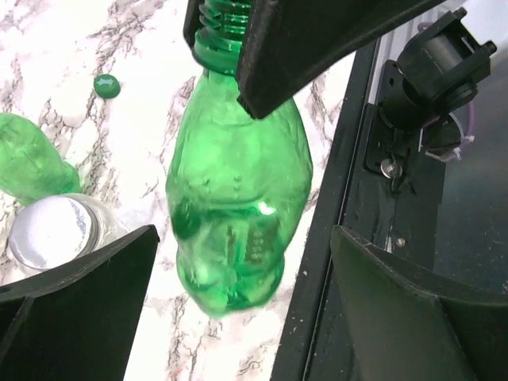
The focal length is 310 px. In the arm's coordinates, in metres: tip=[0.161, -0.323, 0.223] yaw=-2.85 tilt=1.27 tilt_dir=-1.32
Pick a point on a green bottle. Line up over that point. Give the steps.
Green bottle: pixel (240, 174)
Where the gripper would land: (242, 233)
Gap right in the image ≈ -0.007 m
Gap up in the image ≈ 0.005 m
Image right, in the arm's axes = (cos(yaw), sin(yaw)) = (cos(-2.85), sin(-2.85)) = (-0.958, -0.287)
Image up, in the arm's axes = (-sin(yaw), cos(yaw)) = (0.287, -0.958)
Move = gap right × image right + gap up × image up = -0.007 × (-0.958, -0.287) + 0.005 × (0.287, -0.958) = (0.008, -0.003) m
New position = tip + move = (0.161, -0.323) + (0.008, -0.003) = (0.169, -0.326) m
Distance to move = √(0.008² + (-0.003)²) = 0.009 m
Lined up before the move (within 0.02 m)? 0.009 < 0.02, so yes
